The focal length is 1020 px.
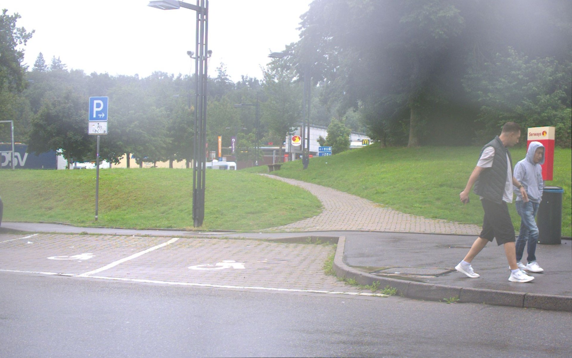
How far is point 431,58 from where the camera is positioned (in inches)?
1834

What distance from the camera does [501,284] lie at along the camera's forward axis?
1193 cm

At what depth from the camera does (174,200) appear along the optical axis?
2744cm

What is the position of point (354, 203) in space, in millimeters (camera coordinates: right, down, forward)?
(1924, 757, 27708)

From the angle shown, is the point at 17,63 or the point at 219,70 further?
the point at 17,63

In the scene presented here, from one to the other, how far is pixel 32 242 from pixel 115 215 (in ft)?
18.2

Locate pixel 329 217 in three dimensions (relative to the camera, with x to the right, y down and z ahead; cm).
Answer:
(107, 98, 2419)

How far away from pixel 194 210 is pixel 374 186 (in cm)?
840

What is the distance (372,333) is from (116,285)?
16.9ft

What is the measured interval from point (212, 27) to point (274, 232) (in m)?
5.00

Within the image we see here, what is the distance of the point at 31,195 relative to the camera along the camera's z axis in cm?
3052

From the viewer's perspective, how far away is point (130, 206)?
27772 millimetres

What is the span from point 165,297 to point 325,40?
33.0m

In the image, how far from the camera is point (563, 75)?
40377 mm

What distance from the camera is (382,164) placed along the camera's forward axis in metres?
39.9

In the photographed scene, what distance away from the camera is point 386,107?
51.4 m

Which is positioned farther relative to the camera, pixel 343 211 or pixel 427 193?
pixel 427 193

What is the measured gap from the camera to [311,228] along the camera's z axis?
73.5 ft

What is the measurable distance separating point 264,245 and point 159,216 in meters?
7.30

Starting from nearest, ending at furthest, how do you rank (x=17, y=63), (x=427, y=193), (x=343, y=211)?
(x=343, y=211) → (x=427, y=193) → (x=17, y=63)

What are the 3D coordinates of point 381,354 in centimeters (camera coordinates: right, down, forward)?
(79, 143, 824)

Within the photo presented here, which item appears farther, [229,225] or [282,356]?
[229,225]

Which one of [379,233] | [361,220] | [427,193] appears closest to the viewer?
[379,233]
